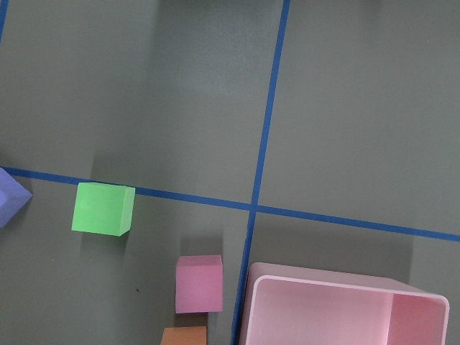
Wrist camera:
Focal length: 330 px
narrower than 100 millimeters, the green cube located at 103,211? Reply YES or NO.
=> YES
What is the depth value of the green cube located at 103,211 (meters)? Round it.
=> approx. 0.42 meters
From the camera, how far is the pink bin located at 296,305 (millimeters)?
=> approx. 492 millimeters
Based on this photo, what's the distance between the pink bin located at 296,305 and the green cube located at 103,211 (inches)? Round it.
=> approx. 12 inches
